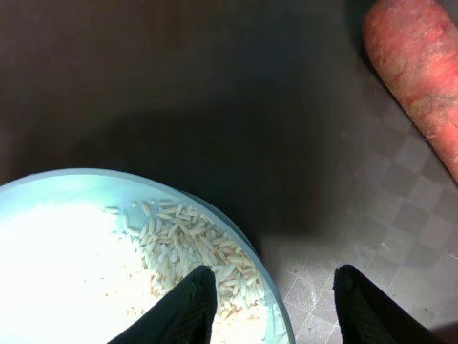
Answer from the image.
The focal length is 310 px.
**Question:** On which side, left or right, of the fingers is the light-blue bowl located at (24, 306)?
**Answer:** left

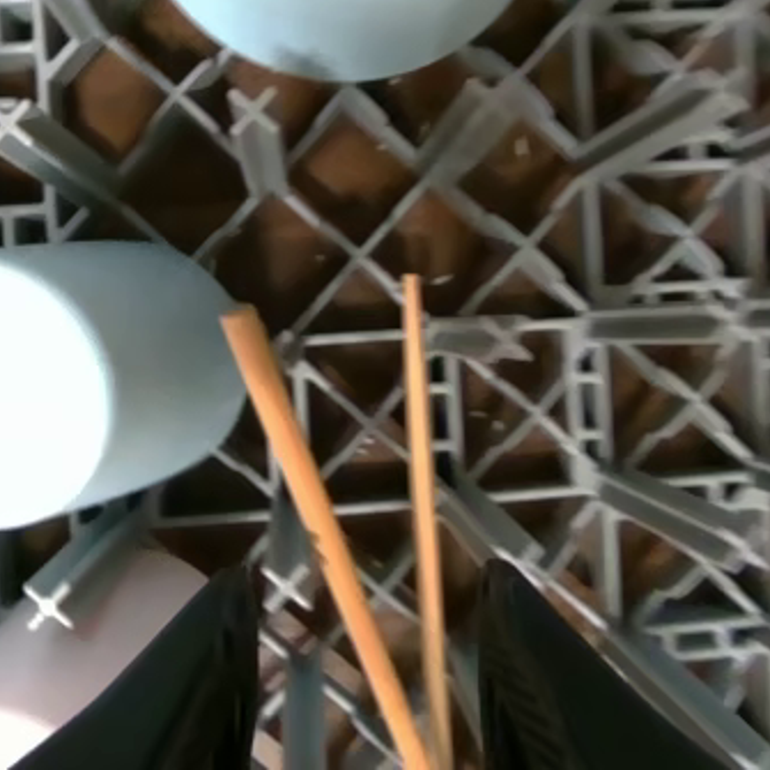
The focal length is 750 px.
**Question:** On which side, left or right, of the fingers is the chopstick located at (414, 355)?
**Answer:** right

